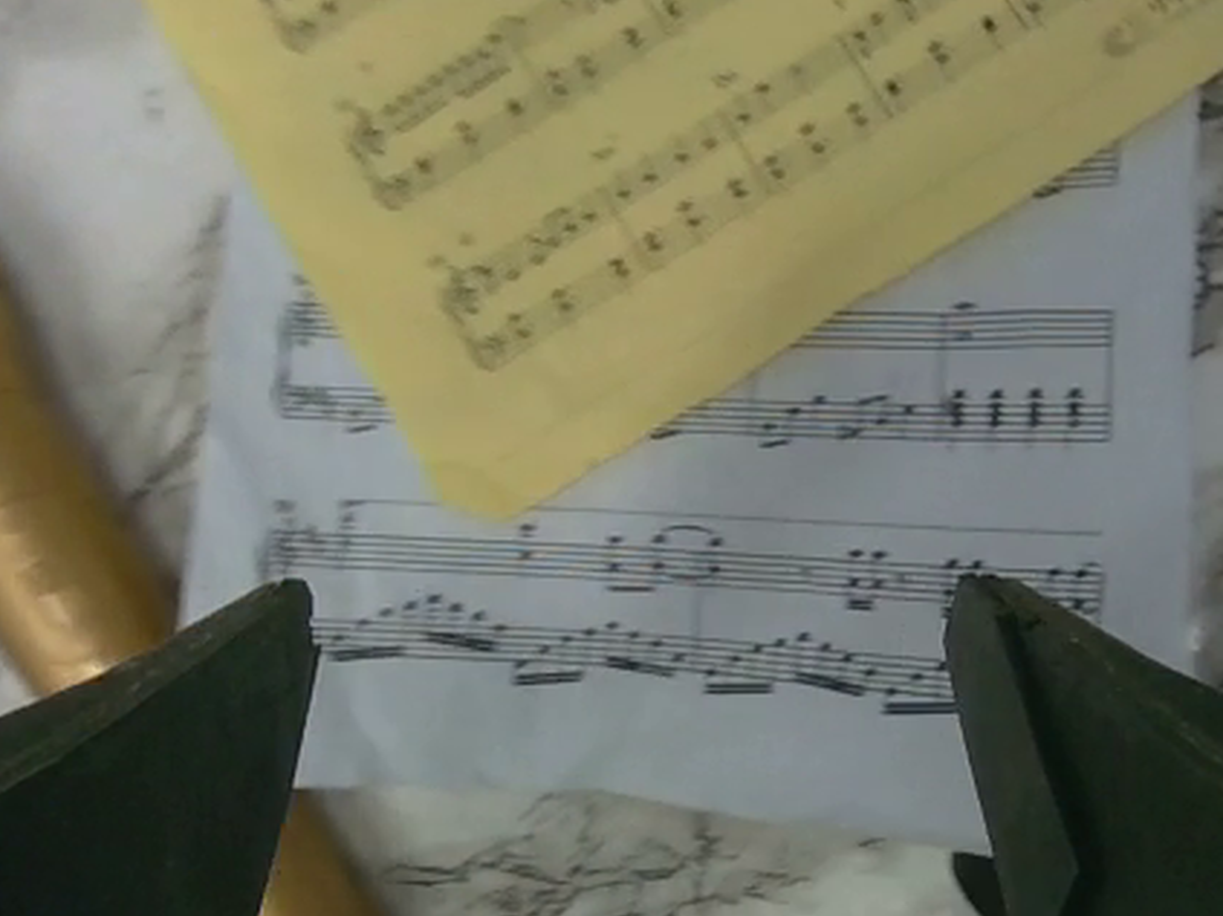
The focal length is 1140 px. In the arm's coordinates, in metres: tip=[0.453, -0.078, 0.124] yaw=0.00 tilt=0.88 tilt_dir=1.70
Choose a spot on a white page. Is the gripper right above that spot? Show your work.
White page: pixel (848, 541)
Spot straight below the gripper: (733, 552)
Error right in the image ≈ 0.025 m
Error up in the image ≈ 0.002 m
Image right, in the arm's axes = (cos(yaw), sin(yaw)) = (cos(0.00), sin(0.00)) = (1.000, 0.000)
Image up, in the arm's axes = (-sin(yaw), cos(yaw)) = (0.000, 1.000)
Move = error right × image right + error up × image up = 0.025 × (1.000, 0.000) + 0.002 × (0.000, 1.000) = (0.025, 0.002) m
Target = tip + move = (0.453, -0.078) + (0.025, 0.002) = (0.478, -0.076) m
Length of the move = √(0.025² + 0.002²) = 0.025 m
Lined up (within 0.02 m)? 0.025 ≥ 0.02, so no
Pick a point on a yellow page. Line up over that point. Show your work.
Yellow page: pixel (701, 21)
Spot straight below the gripper: (733, 552)
Error right in the image ≈ -0.004 m
Error up in the image ≈ 0.114 m
Image right, in the arm's axes = (cos(yaw), sin(yaw)) = (cos(0.00), sin(0.00)) = (1.000, 0.000)
Image up, in the arm's axes = (-sin(yaw), cos(yaw)) = (0.000, 1.000)
Move = error right × image right + error up × image up = -0.004 × (1.000, 0.000) + 0.114 × (0.000, 1.000) = (-0.004, 0.114) m
Target = tip + move = (0.453, -0.078) + (-0.004, 0.114) = (0.449, 0.036) m
Length of the move = √((-0.004)² + 0.114²) = 0.114 m
Lined up before the move (within 0.02 m)? 0.114 ≥ 0.02, so no
